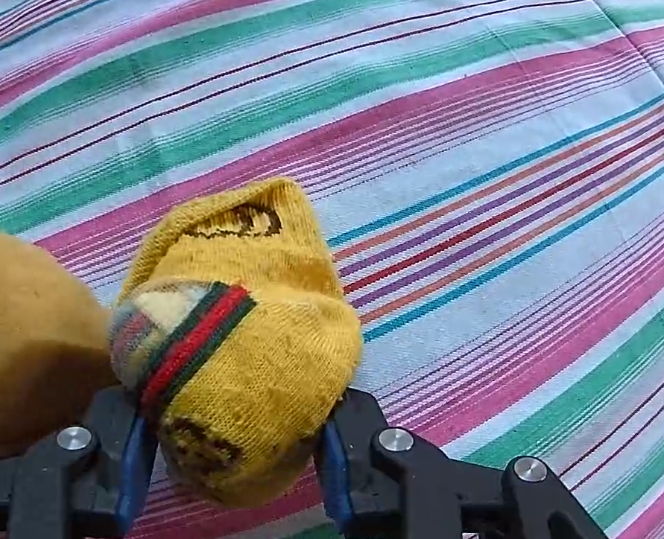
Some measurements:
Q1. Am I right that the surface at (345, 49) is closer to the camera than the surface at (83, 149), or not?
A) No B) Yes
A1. A

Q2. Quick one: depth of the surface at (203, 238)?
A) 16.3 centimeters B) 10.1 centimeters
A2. B

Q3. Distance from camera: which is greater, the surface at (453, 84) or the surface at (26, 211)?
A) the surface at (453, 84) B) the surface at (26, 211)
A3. A

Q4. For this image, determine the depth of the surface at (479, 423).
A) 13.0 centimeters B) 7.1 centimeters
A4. A

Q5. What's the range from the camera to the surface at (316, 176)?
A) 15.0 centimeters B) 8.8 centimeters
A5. A

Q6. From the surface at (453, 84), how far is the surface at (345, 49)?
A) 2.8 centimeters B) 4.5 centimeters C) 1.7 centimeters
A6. B

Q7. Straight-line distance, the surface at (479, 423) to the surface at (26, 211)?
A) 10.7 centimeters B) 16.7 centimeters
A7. B

